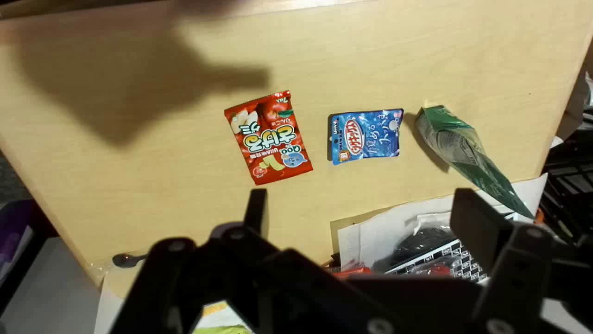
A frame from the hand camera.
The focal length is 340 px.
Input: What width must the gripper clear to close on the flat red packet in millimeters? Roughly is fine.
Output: The width across the flat red packet works out to 97 mm.
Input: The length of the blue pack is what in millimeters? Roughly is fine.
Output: Based on the photo, the length of the blue pack is estimated at 116 mm.
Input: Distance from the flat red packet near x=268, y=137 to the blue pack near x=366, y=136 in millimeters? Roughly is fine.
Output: A string stretched from the blue pack to the flat red packet would measure 157 mm.
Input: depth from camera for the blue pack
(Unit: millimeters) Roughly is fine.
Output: The blue pack sits 550 mm from the camera.
